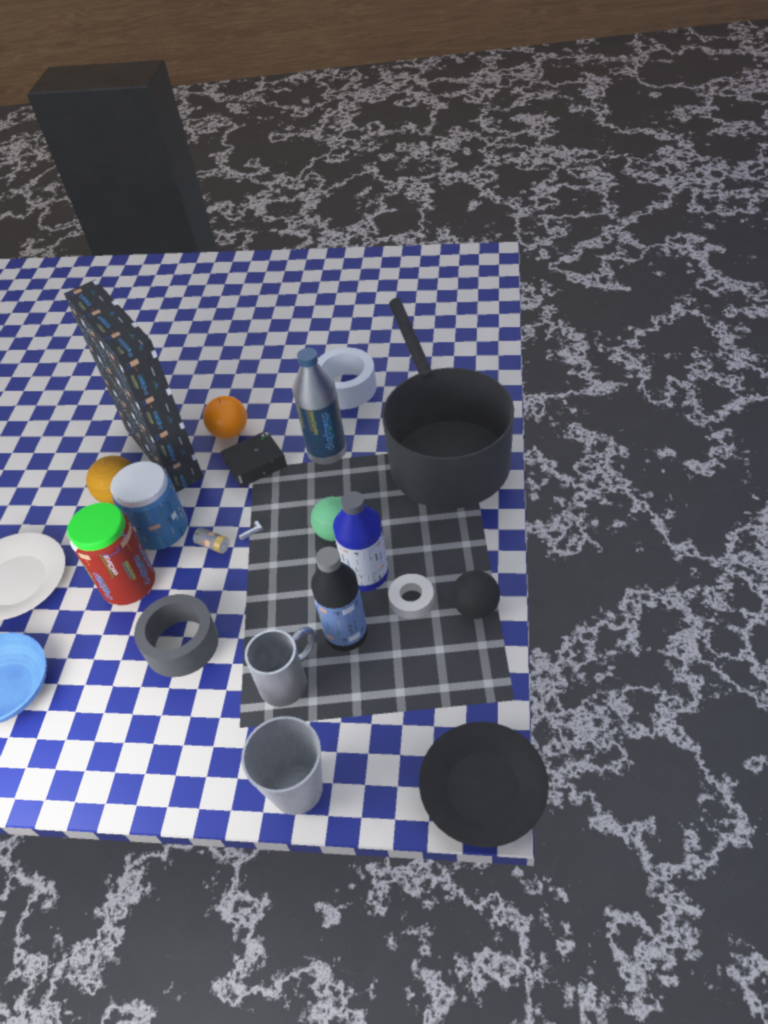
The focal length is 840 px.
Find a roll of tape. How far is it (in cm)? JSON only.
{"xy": [353, 366], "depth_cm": 150.8}
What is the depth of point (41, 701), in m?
1.148
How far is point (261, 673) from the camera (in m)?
1.044
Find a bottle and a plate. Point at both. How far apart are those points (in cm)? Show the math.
Bottle: at (318, 410), depth ≈ 129.2 cm
Plate: at (483, 784), depth ≈ 101.2 cm
Offset in the image plane ≈ 53.2 cm
Depth offset = 129.2 - 101.2 = 28.0 cm
Distance = sqrt(offset in the image plane^2 + depth offset^2) = sqrt(53.2^2 + 28.0^2) = 60.1 cm
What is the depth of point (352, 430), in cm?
143.0
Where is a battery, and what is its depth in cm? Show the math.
Position in the image: (211, 540)
Edges: (194, 533), (227, 546)
Span in the image = sqrt((227 - 194)^2 + (546 - 533)^2) = 35 px
Physical span ≈ 5.7 cm
Depth = focal length * physical span / span in the image = 840 * 5.7 / 35 = 136.8 cm
